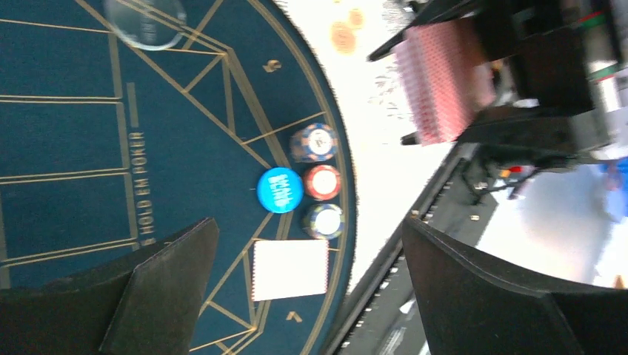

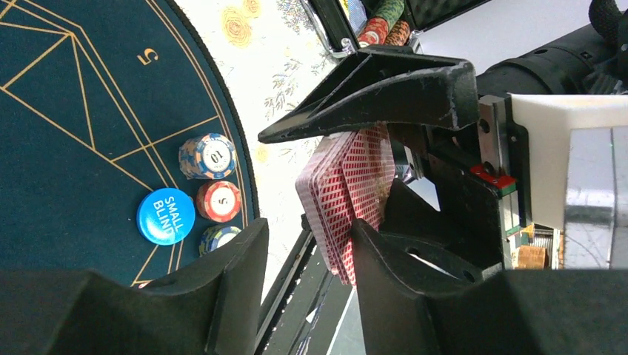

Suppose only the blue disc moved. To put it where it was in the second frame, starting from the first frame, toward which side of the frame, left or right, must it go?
left
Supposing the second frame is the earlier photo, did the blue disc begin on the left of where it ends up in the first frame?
yes
